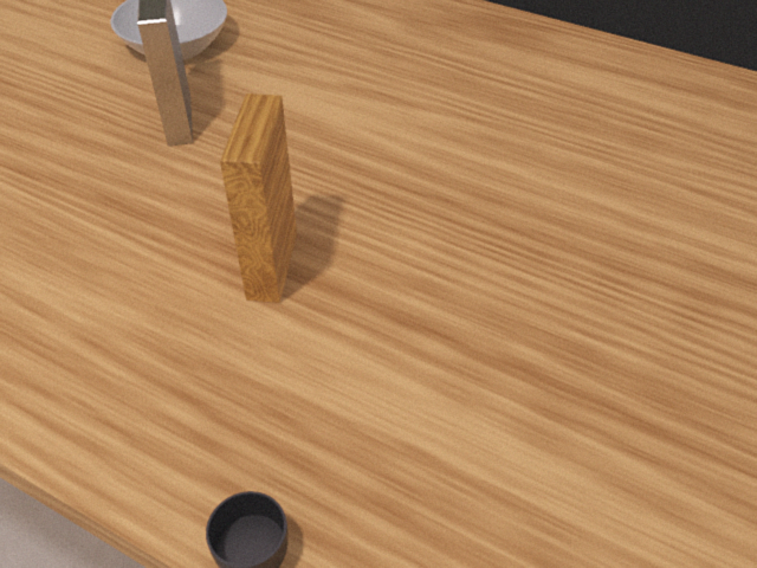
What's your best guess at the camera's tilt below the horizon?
47 deg.

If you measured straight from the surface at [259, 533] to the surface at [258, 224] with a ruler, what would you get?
6 in.

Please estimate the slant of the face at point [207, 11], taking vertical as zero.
38 deg.

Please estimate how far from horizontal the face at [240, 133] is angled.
0 deg.

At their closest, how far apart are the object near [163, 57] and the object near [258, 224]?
5 in.

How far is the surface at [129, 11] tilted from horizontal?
61 deg.

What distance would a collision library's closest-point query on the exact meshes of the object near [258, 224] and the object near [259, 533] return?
5 in.

